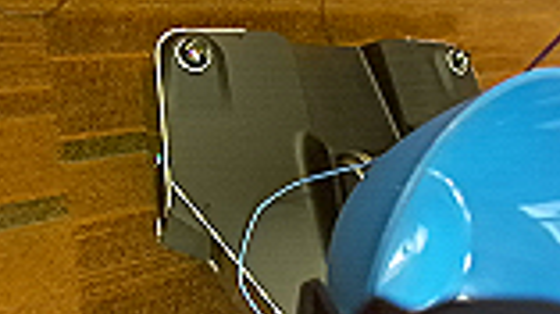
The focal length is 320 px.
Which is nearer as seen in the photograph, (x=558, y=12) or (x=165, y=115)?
(x=165, y=115)

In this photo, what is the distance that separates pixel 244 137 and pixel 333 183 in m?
0.145

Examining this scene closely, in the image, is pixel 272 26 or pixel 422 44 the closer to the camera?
pixel 422 44

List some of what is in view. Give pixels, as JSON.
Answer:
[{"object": "blue bowl", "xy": [476, 201]}]

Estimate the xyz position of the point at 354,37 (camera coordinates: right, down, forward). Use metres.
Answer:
(0.228, -0.365, 0.987)

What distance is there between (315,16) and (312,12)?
15 millimetres

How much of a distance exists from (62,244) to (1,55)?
419 mm

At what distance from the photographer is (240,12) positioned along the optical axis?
0.868m

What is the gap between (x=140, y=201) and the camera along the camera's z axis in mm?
686

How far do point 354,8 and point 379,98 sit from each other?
0.513 metres

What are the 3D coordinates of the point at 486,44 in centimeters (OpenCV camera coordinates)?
(74.8, -40.8, 118.6)

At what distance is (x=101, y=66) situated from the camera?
2.356 ft

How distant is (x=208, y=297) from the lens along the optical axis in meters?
0.690

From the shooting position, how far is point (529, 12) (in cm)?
131.1

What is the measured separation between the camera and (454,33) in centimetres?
114.6

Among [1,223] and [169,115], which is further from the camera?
[1,223]

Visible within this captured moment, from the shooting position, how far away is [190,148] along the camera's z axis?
1.428 feet

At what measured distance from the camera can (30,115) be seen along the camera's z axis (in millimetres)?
656
